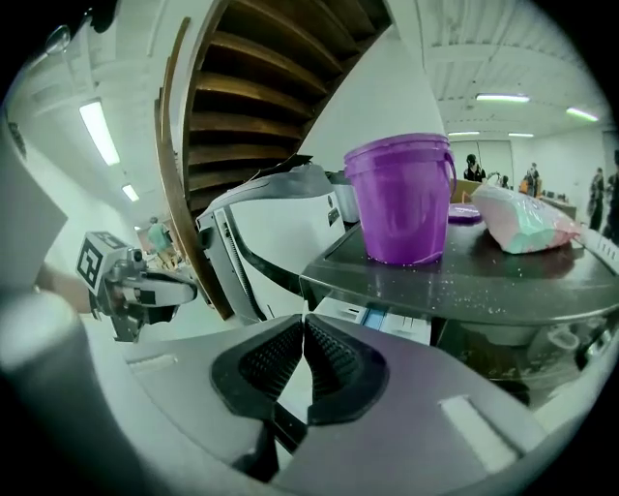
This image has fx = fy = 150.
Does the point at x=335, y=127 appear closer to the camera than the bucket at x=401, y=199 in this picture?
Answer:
no
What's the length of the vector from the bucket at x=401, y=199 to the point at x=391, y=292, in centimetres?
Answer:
11.4 centimetres
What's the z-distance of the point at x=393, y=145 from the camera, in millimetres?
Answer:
133 millimetres
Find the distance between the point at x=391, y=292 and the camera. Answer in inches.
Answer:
6.1 inches
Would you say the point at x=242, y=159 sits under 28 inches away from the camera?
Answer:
no
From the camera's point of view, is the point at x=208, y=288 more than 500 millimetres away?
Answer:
yes
